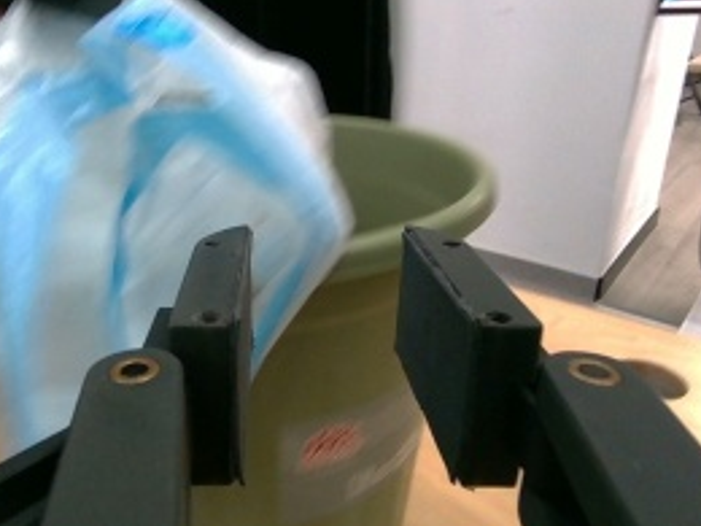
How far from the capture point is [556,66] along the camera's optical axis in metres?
1.708

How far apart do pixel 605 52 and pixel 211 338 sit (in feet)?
5.952

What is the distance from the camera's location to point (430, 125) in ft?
6.414

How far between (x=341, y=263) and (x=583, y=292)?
5.990 ft

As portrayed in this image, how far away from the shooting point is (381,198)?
338 mm

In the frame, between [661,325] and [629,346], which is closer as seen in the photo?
[629,346]

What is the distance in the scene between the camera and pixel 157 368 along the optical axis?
0.215 feet

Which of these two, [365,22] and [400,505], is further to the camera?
[365,22]

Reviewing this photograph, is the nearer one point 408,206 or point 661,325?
point 408,206

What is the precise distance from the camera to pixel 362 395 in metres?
0.219

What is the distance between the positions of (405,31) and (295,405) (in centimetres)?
184.9

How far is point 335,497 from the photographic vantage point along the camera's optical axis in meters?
0.239

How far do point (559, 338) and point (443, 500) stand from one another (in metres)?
0.213

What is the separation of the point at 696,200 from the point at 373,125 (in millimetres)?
2788

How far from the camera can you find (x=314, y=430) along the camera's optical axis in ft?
0.706

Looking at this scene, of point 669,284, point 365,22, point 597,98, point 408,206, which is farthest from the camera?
point 669,284

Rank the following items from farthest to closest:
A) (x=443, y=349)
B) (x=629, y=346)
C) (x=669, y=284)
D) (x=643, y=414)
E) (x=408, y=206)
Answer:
(x=669, y=284), (x=629, y=346), (x=408, y=206), (x=443, y=349), (x=643, y=414)

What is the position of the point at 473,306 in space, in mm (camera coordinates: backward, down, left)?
(-79, 6, -16)

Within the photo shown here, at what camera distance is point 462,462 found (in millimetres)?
83

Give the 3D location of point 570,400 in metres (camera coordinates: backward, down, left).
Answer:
(-0.068, 0.015, -0.023)

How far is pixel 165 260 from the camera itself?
161mm

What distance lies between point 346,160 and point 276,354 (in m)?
0.178

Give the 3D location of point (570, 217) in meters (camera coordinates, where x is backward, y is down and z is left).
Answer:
(-1.857, -0.140, -0.652)
